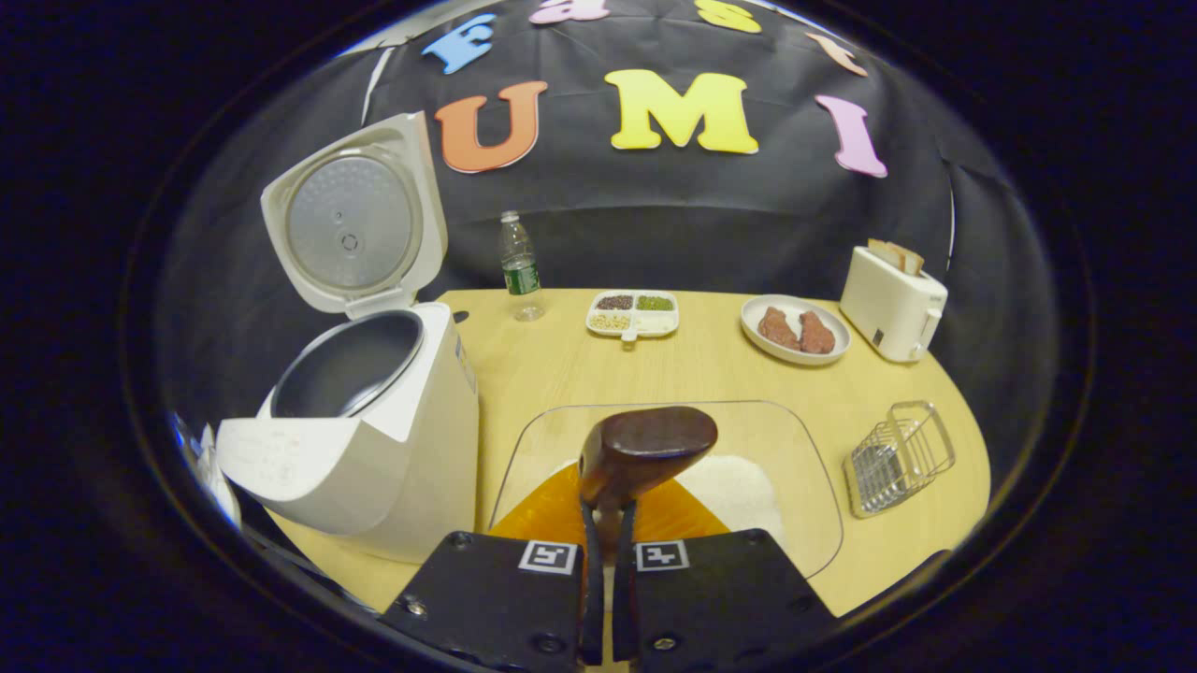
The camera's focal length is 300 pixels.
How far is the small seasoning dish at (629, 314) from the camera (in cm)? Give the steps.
True size ≈ 17.0 cm
Edge pixels: (586, 315), (679, 315)
Size in pixels = 679 - 586 = 93 px
Distance = focal length × true size / size in pixels = 300 × 17.0 / 93 = 54.8 cm
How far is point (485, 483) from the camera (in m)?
0.270
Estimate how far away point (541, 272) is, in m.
0.783
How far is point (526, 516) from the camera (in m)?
0.086
